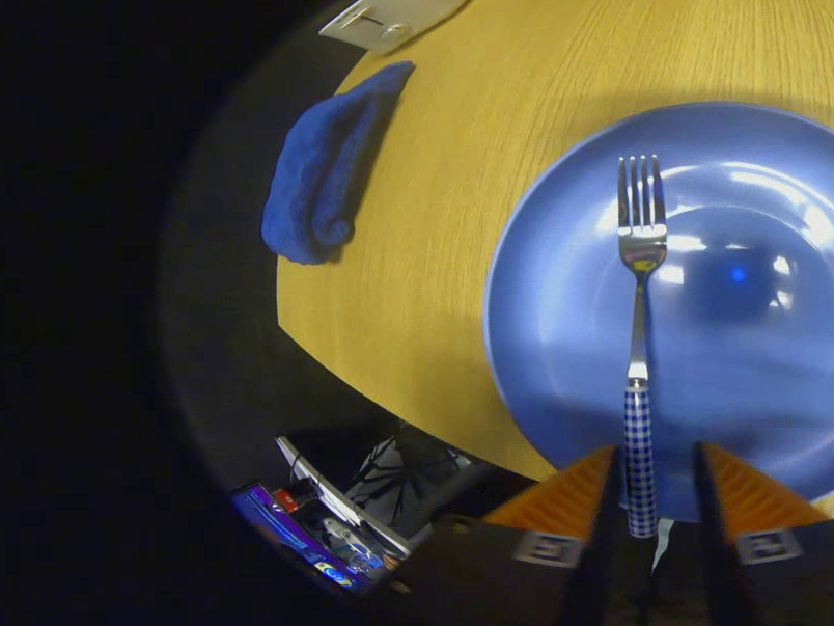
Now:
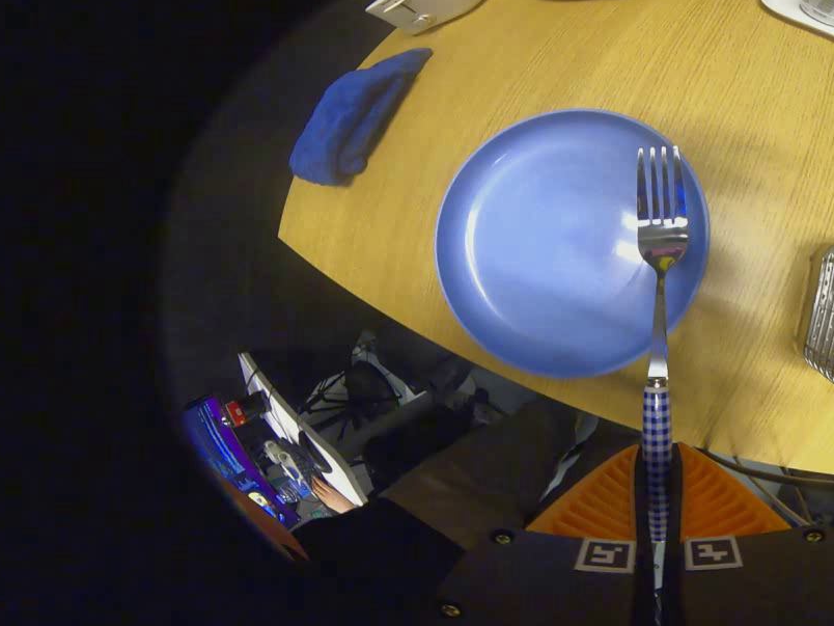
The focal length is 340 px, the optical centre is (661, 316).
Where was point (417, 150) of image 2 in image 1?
[420, 193]
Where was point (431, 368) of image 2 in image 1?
hidden
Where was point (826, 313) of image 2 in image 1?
out of view
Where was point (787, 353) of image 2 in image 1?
out of view
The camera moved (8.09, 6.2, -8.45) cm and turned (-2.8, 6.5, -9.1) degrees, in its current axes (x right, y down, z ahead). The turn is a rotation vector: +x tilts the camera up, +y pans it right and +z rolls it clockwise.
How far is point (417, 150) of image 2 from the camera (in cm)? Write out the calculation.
In image 1: (420, 193)
Lens distortion: too large to triangulate
Depth ≈ 22.9 cm
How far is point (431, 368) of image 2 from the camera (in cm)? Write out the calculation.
In image 1: hidden, so can't triangulate
Depth ≈ 64.9 cm
